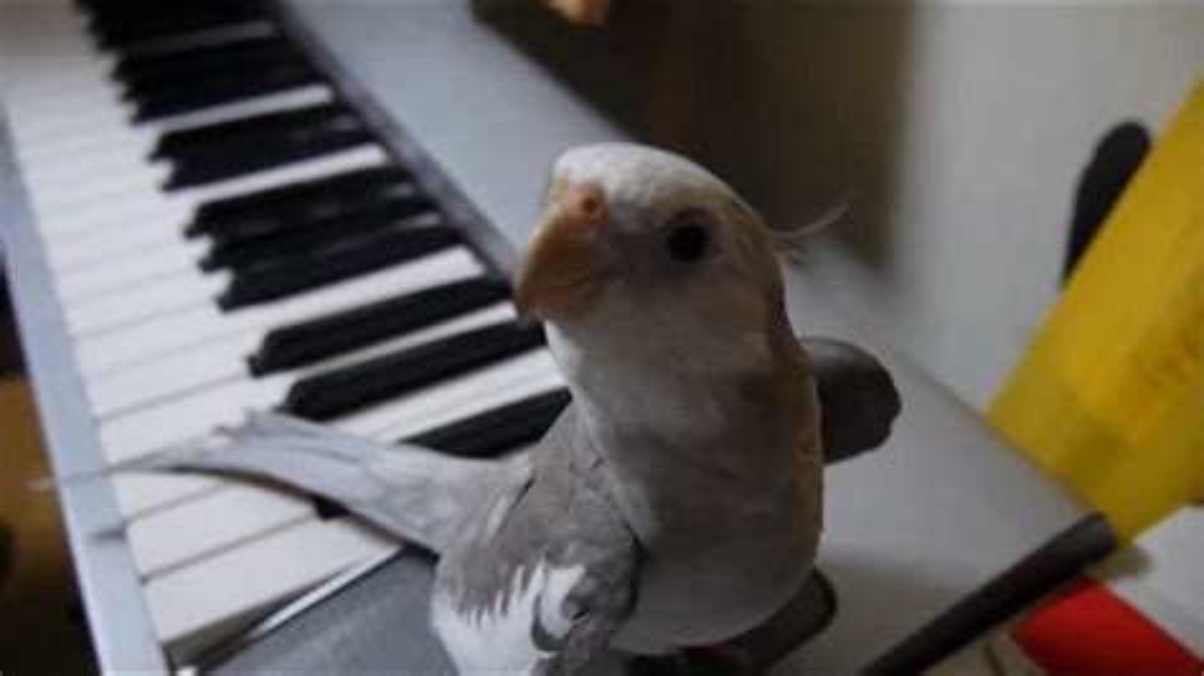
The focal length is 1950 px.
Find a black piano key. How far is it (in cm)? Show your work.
Pixel: (407, 369)
Endpoints: (283, 407), (542, 331)
Size in the image = √((542 − 283)² + (407 − 331)²) = 270 px
Real size ≈ 7.5 cm
Depth = focal length × real size / size in the image = 1950 × 7.5 / 270 = 54.2 cm
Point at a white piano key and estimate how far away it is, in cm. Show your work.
Pixel: (273, 392)
Endpoints: (100, 433), (552, 367)
Size in the image = √((552 − 100)² + (433 − 367)²) = 457 px
Real size ≈ 12.5 cm
Depth = focal length × real size / size in the image = 1950 × 12.5 / 457 = 53.3 cm
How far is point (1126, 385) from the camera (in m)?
0.552
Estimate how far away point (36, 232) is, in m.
0.628
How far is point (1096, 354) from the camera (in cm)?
56.8
